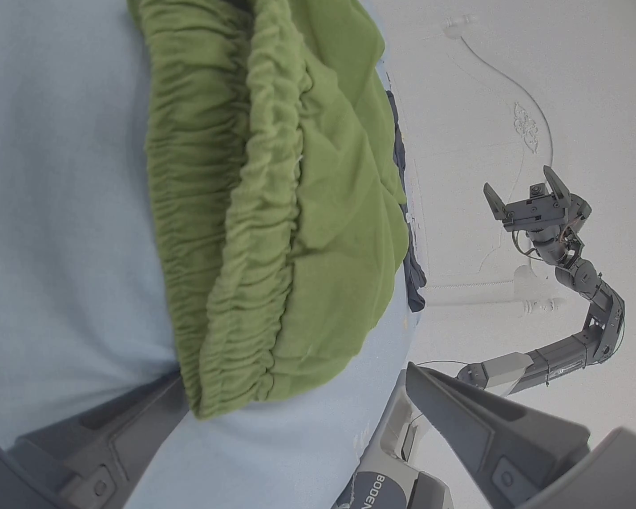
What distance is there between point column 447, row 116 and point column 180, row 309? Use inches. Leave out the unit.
45.3
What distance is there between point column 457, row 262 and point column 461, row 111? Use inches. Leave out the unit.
25.1
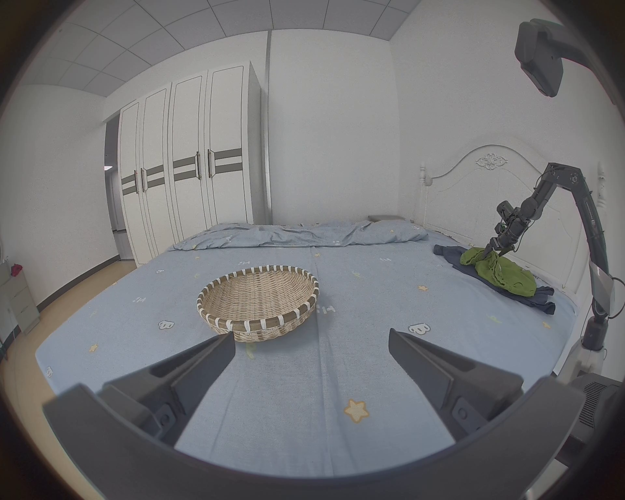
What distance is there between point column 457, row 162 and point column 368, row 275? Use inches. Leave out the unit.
45.5
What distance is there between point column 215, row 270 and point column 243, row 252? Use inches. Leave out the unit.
8.5
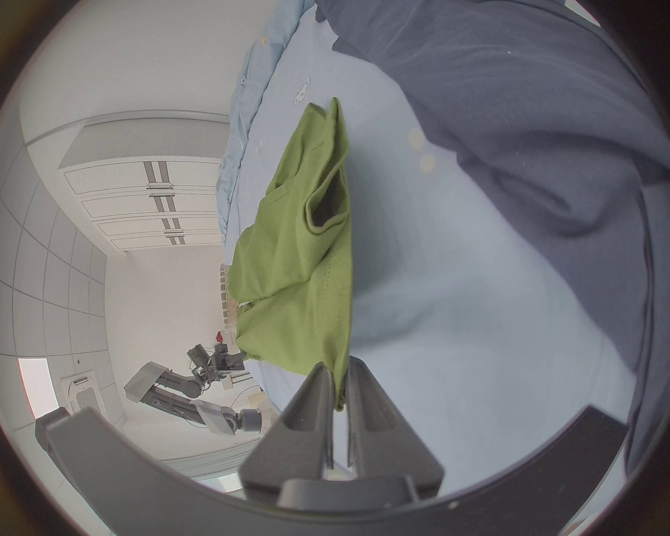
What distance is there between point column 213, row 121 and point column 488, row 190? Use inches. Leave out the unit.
78.3
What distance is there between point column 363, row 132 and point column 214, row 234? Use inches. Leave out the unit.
99.5
